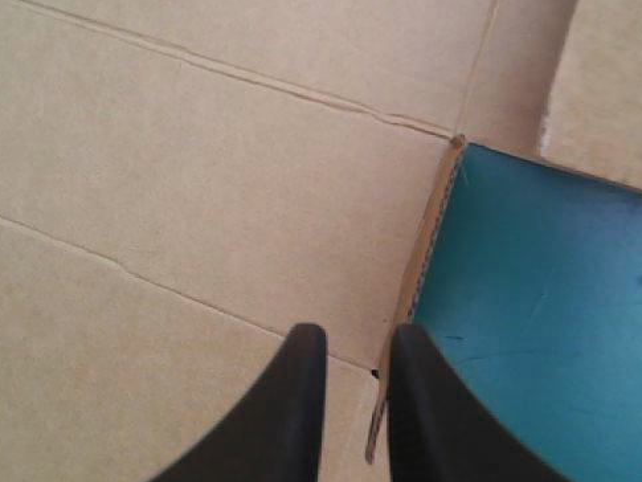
* **the surface at <32, 43> depth value:** 30.5 cm
* **spatial distance the surface at <317, 356> to the surface at <183, 81>:** 20.9 cm
* **the surface at <392, 260> z distance from camera:** 26.7 cm
